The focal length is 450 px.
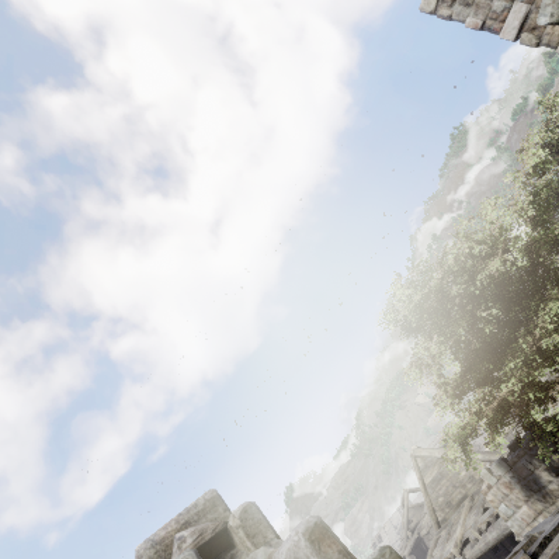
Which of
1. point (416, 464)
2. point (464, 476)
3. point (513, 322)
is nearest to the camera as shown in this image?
point (513, 322)

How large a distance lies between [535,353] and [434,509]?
15730mm

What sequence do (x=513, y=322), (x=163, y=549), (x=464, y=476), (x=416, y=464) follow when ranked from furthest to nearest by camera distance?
(x=416, y=464), (x=464, y=476), (x=513, y=322), (x=163, y=549)

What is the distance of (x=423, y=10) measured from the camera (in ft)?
35.4

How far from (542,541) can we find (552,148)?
17168 mm

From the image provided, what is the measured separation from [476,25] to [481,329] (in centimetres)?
714

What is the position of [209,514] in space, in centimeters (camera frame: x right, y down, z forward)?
(-58, 195, 376)

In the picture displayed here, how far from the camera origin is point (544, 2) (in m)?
4.15

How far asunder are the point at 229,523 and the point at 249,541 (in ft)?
0.61

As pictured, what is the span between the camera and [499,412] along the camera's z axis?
1095 cm

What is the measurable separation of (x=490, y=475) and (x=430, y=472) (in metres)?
9.70

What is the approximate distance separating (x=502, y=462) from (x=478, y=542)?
7816 millimetres

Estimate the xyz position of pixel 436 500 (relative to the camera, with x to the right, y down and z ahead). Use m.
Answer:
(7.94, 11.25, 23.32)

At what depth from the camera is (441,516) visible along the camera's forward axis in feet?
77.5

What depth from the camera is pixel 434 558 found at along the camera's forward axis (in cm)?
2266

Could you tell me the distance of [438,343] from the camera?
11.3m

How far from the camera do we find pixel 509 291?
12.0 m

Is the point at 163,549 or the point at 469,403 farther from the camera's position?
the point at 469,403

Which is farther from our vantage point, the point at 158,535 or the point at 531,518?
the point at 531,518

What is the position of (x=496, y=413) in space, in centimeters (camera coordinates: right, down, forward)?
(535, 331, 1131)

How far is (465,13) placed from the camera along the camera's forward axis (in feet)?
33.5

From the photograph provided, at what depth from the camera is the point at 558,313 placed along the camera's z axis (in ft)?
36.0

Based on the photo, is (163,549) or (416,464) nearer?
(163,549)
